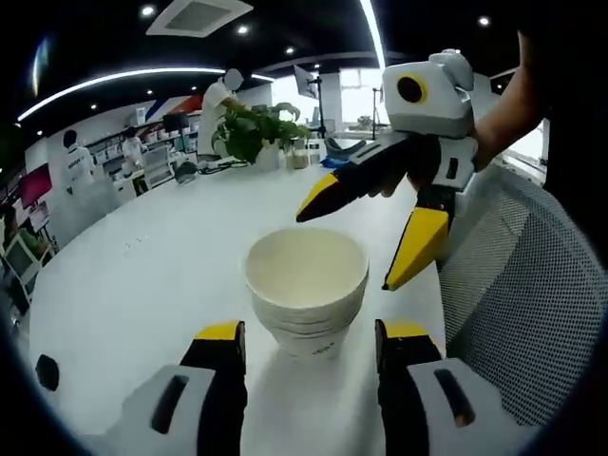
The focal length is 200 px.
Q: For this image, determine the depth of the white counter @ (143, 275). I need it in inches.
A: roughly 10.4 inches
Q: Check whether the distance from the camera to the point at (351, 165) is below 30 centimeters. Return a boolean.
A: true
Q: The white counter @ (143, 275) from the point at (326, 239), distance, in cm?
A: roughly 34.6 centimeters
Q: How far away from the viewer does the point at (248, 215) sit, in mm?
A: roughly 444 millimeters
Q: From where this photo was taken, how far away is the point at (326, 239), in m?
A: roughly 0.126 meters
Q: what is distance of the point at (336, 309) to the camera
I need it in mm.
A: roughly 95 millimeters
